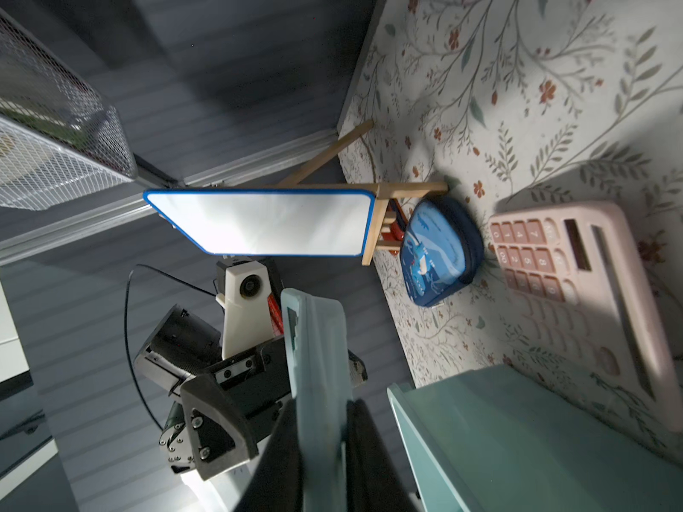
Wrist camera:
Tell me how far into the scene the teal calculator near (316, 376) sits, measured from the camera.
Answer: ~86 millimetres
Which is closer to where the photo was taken from, pixel (629, 371) or pixel (83, 436)?
Answer: pixel (629, 371)
camera to pixel (415, 355) distance pls
Answer: ~728 millimetres
Say which is nearer to the lens: pixel (316, 144) or pixel (136, 117).
Answer: pixel (136, 117)
Which lies at a shorter distance from the camera: pixel (206, 296) or pixel (535, 46)?
Answer: pixel (535, 46)
For the log: distance between pixel (629, 371) and the teal calculator near (316, 376)?
Answer: ~219 millimetres
